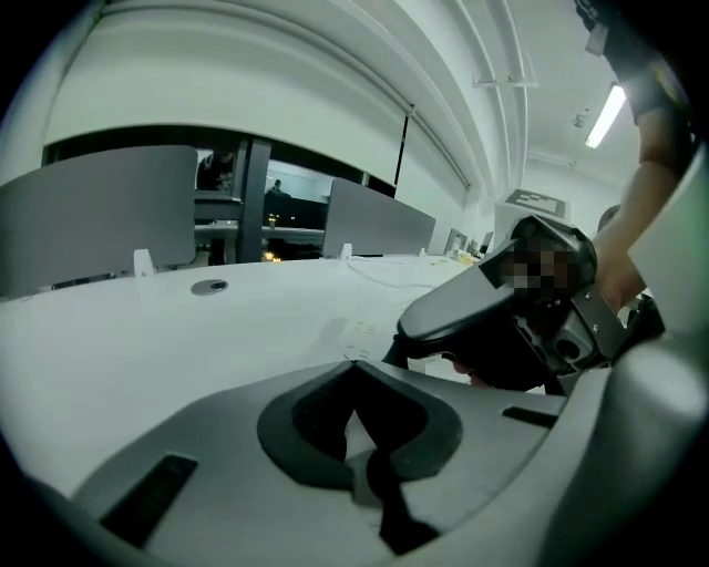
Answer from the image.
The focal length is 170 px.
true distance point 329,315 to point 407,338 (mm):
169
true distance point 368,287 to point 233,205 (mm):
616
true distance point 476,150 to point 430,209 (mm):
951
